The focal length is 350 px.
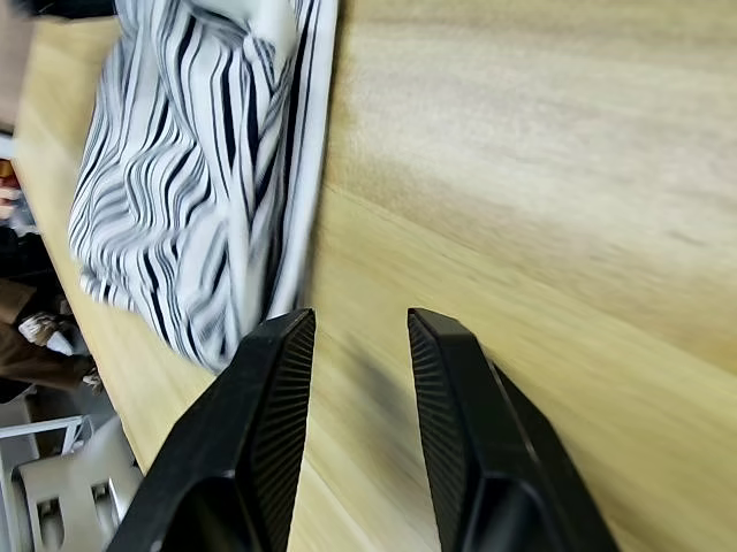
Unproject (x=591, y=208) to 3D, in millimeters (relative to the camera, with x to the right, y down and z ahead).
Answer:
(52, -20, 81)

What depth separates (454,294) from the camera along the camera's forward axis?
10.4 cm

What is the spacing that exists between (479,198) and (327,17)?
3.50 inches

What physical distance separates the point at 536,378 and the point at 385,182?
0.08 metres

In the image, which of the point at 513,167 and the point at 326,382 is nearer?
the point at 513,167

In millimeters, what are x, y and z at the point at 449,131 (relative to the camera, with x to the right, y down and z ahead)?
(24, -48, 103)

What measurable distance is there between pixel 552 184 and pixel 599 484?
0.07 m

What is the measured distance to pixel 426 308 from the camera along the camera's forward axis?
0.356 feet

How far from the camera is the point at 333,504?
5.49 inches

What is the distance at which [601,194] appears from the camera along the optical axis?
0.08 meters

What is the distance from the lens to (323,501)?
0.14m

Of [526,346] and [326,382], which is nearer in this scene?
[526,346]

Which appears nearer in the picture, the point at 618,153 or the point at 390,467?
the point at 618,153

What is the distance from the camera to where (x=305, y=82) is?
130 mm

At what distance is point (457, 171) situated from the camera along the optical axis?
0.335ft

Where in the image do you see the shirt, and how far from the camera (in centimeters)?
(197, 173), 17.0 centimeters

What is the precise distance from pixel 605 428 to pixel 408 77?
4.47 inches

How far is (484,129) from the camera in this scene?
0.10 m
